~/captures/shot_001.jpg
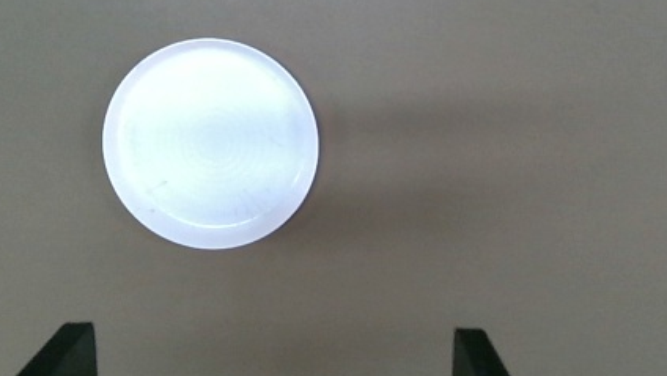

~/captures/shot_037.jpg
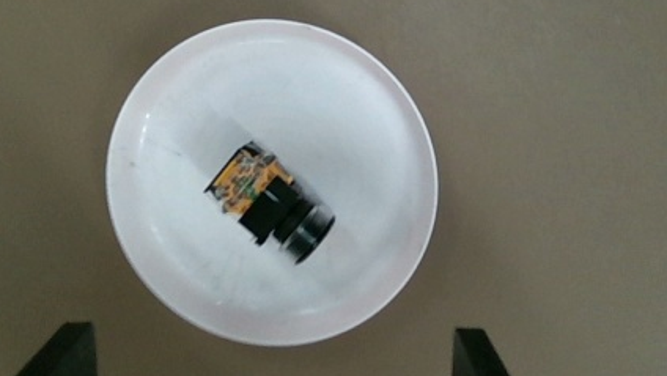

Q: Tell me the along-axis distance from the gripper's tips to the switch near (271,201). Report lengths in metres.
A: 0.160
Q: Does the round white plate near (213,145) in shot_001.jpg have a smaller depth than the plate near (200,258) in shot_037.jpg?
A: No
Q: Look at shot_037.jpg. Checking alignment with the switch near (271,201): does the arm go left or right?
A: left
